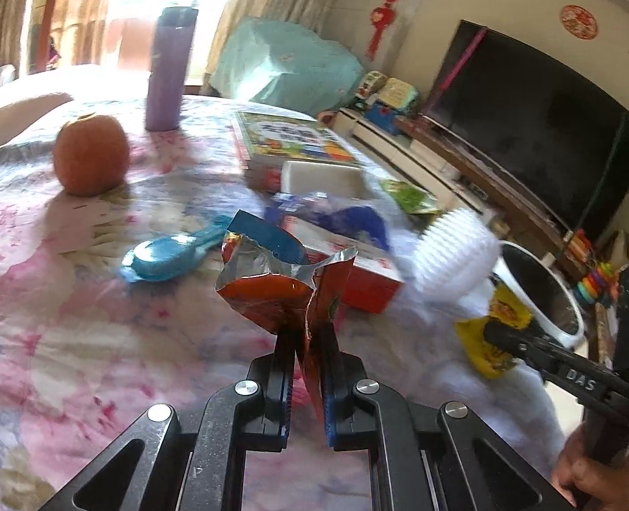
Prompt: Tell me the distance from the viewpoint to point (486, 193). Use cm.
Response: 104.6 centimetres.

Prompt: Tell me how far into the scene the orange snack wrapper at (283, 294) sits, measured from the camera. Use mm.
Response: 99 millimetres.

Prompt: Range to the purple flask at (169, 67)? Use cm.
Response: 25.9 centimetres.

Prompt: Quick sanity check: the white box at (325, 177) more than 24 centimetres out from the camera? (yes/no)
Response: Yes.

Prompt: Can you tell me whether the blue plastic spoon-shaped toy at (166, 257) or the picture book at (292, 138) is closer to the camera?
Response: The blue plastic spoon-shaped toy.

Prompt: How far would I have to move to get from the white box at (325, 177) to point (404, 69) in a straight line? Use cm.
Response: 174.8 centimetres.

